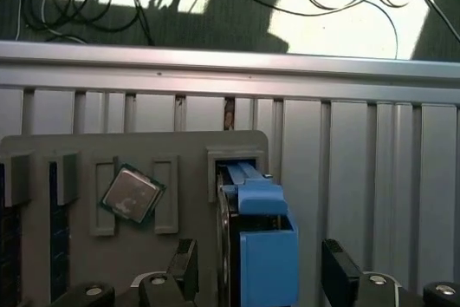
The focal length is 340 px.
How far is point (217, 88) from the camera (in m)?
0.281
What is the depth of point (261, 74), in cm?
28.6
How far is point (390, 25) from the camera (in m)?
1.179
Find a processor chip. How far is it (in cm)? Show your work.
Pixel: (132, 195)
Edge pixels: (111, 183), (154, 207)
Apparent span = sqrt((154 - 111)^2 + (207 - 183)^2) = 49 px
True span ≈ 3.7 cm
Distance from the camera = focal length * true span / apparent span = 340 * 3.7 / 49 = 25.7 cm
